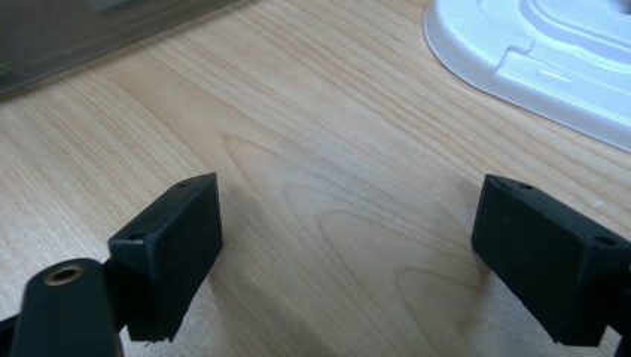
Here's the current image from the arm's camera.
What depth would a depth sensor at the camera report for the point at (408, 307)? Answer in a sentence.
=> It's roughly 92 millimetres from the lens.
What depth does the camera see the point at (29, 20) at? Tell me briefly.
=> Approximately 152 millimetres.
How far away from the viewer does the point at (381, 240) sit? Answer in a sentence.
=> The depth is 102 millimetres.
